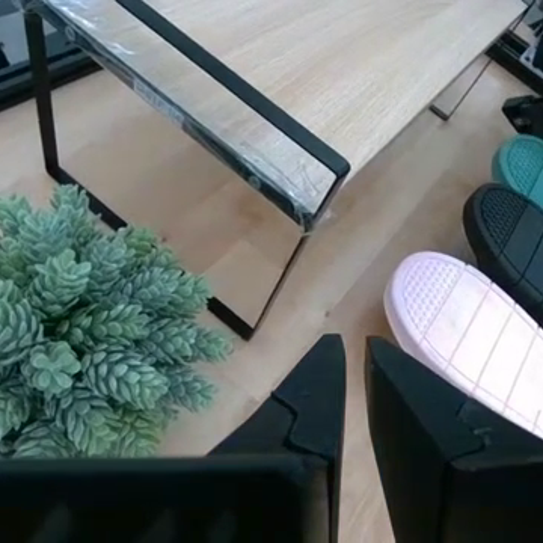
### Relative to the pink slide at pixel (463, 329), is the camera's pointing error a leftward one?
Yes

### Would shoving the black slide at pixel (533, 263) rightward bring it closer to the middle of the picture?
No

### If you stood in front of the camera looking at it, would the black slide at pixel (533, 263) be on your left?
Yes

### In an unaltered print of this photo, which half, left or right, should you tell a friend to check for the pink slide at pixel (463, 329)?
Right

